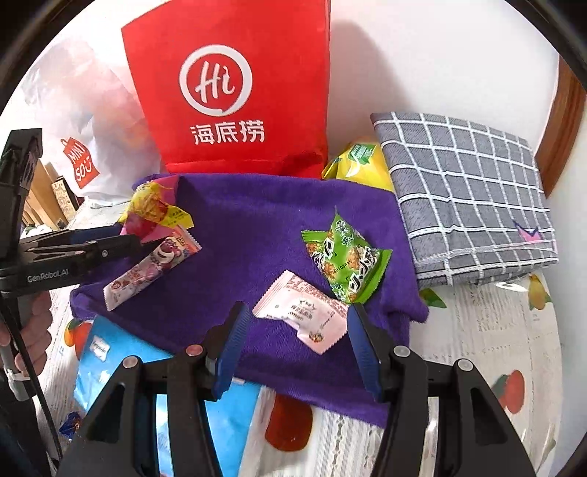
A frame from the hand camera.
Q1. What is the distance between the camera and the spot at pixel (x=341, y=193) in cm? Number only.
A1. 24.4

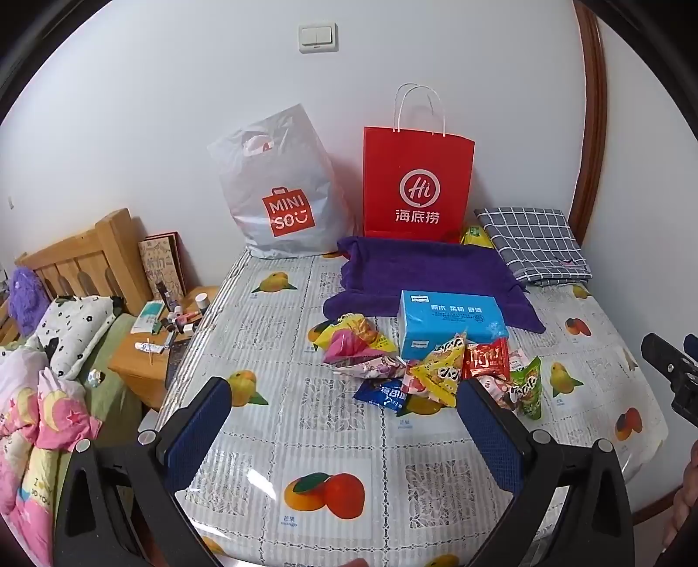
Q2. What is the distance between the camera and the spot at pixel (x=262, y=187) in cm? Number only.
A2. 46.9

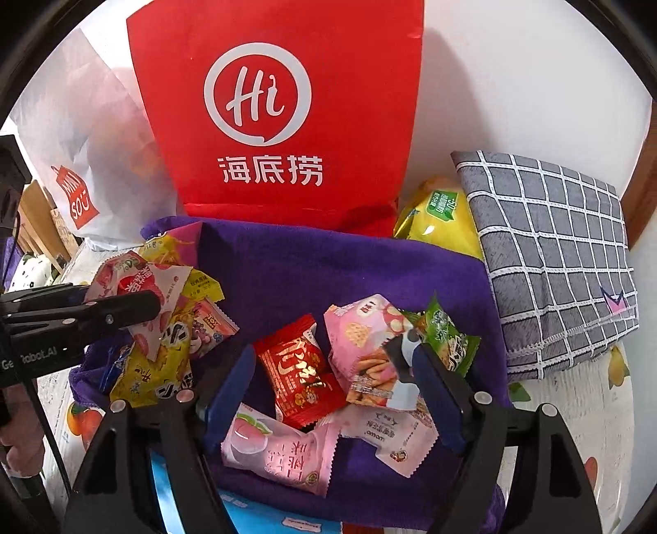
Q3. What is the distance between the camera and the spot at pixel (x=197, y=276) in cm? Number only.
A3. 19.3

